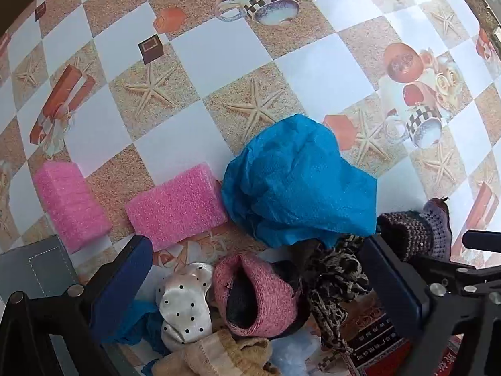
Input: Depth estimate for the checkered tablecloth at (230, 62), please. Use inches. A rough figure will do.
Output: The depth is 7 inches.
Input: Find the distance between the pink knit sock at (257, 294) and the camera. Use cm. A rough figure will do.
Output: It's about 13 centimetres away.
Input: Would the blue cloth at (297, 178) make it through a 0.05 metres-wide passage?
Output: No.
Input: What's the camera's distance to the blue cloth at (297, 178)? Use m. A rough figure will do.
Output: The blue cloth at (297, 178) sits about 0.12 metres away.
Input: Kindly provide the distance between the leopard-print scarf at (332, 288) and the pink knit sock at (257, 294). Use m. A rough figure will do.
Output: It's about 0.05 metres.
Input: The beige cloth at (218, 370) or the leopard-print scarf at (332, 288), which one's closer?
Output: the beige cloth
